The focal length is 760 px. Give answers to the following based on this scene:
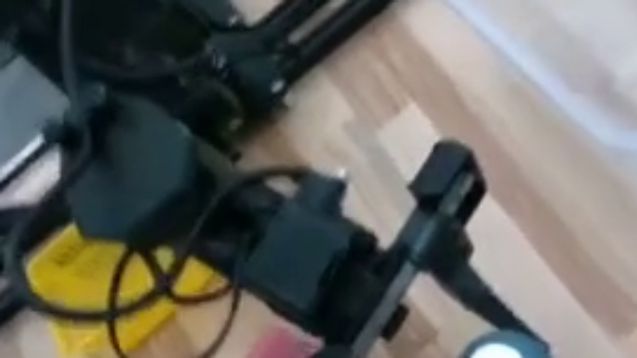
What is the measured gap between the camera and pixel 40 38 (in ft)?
1.52

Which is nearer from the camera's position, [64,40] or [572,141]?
[64,40]

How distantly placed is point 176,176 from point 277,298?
0.08 m

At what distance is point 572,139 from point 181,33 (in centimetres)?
31.5

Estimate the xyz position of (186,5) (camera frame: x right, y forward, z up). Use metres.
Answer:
(-0.101, 0.644, 0.136)

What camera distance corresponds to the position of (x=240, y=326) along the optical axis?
63.1cm

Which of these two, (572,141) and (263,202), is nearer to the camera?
(263,202)

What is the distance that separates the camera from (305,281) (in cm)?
36.6

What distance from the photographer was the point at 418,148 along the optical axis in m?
0.62

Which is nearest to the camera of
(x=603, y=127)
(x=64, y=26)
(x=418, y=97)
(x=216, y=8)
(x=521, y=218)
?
(x=603, y=127)

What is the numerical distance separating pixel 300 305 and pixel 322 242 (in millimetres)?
32

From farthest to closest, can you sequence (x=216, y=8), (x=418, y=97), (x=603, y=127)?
(x=216, y=8)
(x=418, y=97)
(x=603, y=127)

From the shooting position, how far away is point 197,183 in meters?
0.36

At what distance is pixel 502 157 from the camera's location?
0.58 metres

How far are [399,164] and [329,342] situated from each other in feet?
0.89

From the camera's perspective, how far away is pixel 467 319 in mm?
533

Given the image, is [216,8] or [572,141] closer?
[572,141]

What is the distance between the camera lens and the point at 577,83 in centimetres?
57.5

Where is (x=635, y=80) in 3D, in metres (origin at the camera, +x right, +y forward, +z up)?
(0.237, 0.550, 0.075)

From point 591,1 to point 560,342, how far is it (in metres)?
0.28

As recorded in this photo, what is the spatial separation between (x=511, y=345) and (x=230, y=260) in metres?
0.15

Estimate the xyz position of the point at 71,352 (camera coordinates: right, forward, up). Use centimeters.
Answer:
(-19.4, 63.4, -14.0)

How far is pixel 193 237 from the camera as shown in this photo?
1.255ft
